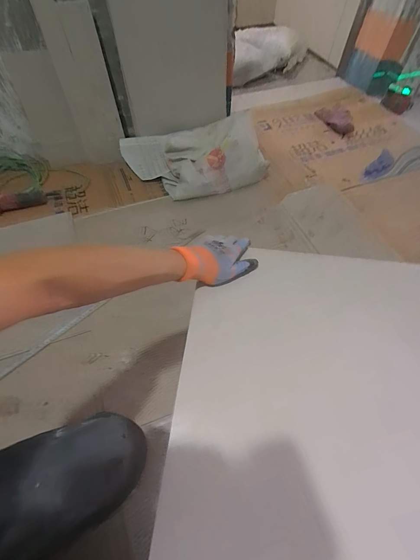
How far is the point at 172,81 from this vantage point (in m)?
1.18

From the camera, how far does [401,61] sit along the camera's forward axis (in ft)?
4.56

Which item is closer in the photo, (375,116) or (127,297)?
(127,297)

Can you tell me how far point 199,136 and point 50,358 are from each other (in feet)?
2.92

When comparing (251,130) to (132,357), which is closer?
(132,357)

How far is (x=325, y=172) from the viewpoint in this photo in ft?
3.98

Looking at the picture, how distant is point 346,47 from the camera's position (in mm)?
1609

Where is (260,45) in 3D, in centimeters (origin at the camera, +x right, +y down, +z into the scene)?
(23.9, -112.3, 139.7)

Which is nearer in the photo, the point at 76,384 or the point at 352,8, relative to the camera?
the point at 76,384

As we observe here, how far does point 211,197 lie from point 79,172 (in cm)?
56.2

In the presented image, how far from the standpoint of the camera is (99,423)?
16.35 inches

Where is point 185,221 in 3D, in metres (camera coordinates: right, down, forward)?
(-0.090, -0.210, 1.056)

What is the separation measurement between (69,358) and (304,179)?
106.1cm

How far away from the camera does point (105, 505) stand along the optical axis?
0.37m

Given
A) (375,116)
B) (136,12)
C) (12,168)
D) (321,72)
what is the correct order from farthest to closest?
1. (321,72)
2. (375,116)
3. (12,168)
4. (136,12)

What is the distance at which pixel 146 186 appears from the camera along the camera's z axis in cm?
119.7

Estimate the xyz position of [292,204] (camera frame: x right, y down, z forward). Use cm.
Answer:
(31.4, -28.8, 111.2)

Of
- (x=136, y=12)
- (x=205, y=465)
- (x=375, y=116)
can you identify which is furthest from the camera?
(x=375, y=116)

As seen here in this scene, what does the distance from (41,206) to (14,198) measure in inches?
3.54

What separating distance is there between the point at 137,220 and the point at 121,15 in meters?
0.57

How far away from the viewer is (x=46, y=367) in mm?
783

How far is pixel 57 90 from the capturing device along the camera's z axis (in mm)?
1033

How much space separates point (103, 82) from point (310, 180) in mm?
831
